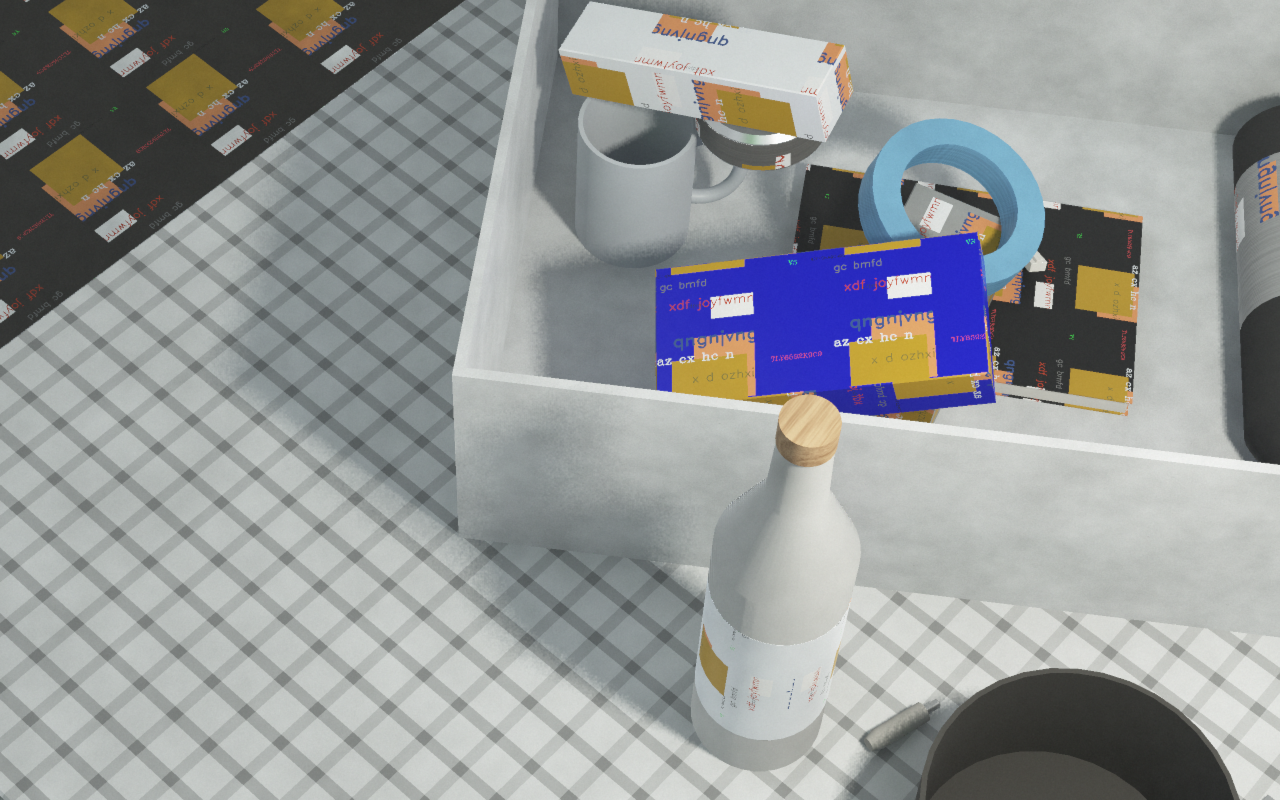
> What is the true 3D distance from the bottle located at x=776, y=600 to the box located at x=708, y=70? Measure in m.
about 0.37 m
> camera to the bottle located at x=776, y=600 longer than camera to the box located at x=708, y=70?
no
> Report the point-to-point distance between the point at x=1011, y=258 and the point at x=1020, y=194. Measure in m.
about 0.05 m
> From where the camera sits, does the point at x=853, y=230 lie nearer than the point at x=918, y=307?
no
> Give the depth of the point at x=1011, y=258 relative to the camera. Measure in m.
about 1.38 m
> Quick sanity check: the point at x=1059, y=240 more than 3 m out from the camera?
no
